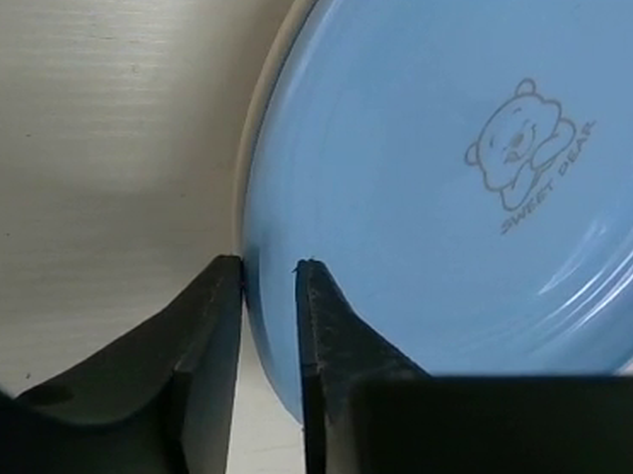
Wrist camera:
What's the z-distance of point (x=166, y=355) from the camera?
Along the camera's viewing axis, point (x=166, y=355) is 8.9 centimeters out.
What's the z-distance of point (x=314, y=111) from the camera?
Along the camera's viewing axis, point (x=314, y=111) is 16.1 centimeters out.
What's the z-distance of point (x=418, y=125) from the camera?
Along the camera's viewing axis, point (x=418, y=125) is 18.0 centimeters out.
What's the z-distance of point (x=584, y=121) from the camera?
Along the camera's viewing axis, point (x=584, y=121) is 20.7 centimeters out.
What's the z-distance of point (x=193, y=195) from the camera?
Along the camera's viewing axis, point (x=193, y=195) is 17.6 centimeters out.
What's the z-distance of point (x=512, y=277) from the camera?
Along the camera's viewing axis, point (x=512, y=277) is 23.0 centimeters out.
